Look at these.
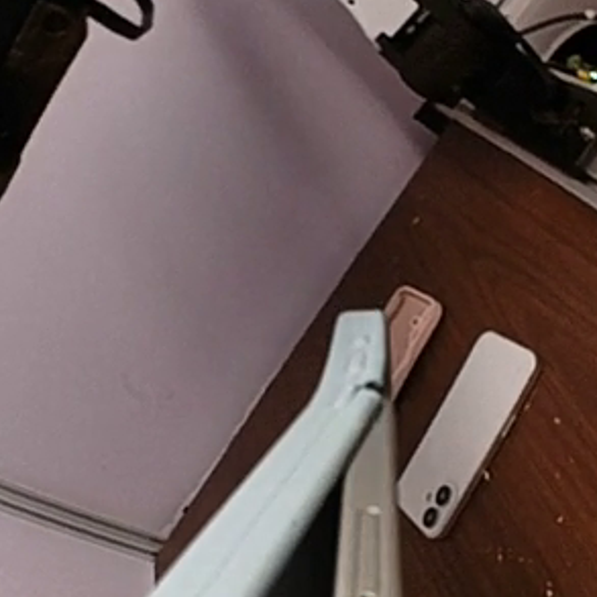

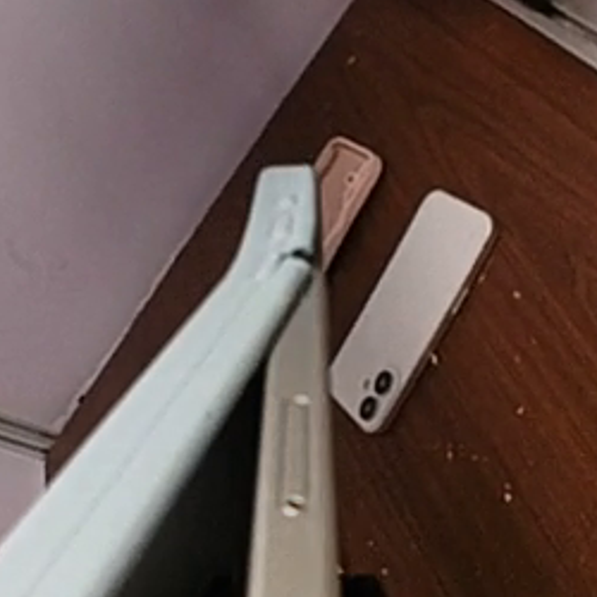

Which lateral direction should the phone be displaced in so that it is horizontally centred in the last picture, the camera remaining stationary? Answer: left
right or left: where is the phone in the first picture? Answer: right
